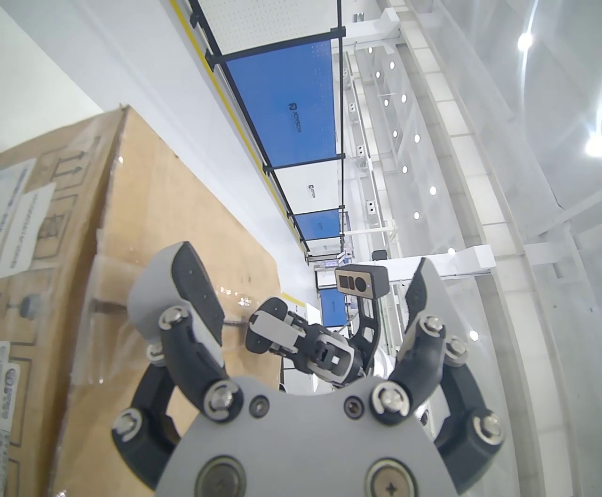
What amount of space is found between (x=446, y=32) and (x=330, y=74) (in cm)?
1023.1

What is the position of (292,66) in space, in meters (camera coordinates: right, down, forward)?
(-0.135, -1.670, 2.004)

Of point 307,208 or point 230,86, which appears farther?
point 307,208

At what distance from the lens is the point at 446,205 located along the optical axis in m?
8.447

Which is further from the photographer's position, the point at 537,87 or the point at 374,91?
the point at 374,91

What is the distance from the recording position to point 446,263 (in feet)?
25.284

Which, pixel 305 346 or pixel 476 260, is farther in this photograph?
pixel 476 260

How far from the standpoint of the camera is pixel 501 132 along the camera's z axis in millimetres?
7406

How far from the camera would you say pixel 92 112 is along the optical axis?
0.859 ft

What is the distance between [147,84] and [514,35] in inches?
419.18

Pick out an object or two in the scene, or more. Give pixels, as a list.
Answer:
- box (188, 212)

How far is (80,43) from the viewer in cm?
77.1

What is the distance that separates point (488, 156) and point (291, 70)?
9320 millimetres

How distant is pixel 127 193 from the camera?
0.415 feet

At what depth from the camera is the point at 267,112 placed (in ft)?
7.936

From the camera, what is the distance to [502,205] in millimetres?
7605

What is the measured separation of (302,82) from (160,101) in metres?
1.426

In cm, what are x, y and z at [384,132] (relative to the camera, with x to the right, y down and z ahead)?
(324.3, -489.3, 934.2)
